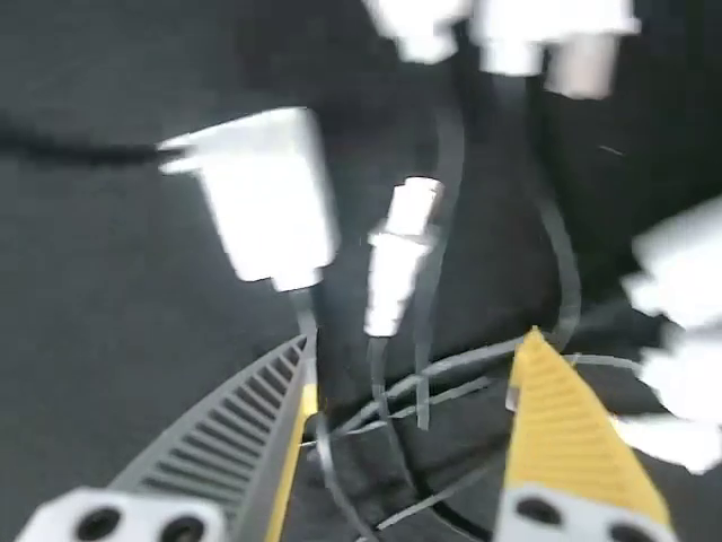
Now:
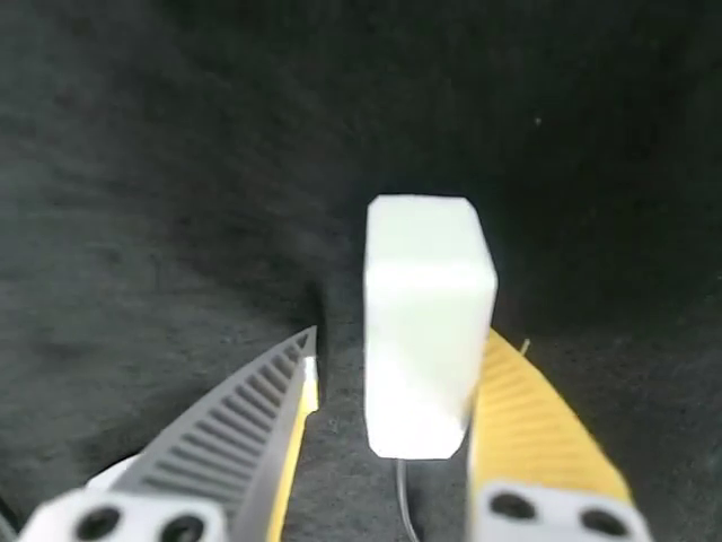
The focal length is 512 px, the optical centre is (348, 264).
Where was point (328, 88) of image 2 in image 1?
out of view
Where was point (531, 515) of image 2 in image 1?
on the gripper
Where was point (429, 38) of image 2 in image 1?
out of view
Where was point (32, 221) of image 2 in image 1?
out of view
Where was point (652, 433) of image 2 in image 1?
out of view
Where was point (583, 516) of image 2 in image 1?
on the gripper
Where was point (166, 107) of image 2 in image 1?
out of view
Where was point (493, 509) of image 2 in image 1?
on the gripper
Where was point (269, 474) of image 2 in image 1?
on the gripper
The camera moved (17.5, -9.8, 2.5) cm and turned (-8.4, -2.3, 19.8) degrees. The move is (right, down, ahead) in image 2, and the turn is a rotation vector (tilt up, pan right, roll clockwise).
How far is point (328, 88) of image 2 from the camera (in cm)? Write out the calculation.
Match in image 1: out of view, so can't triangulate
Depth: about 9.5 cm
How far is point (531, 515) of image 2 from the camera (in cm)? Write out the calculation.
Match in image 1: it moves with the camera, so can't triangulate
Depth: about 7.4 cm
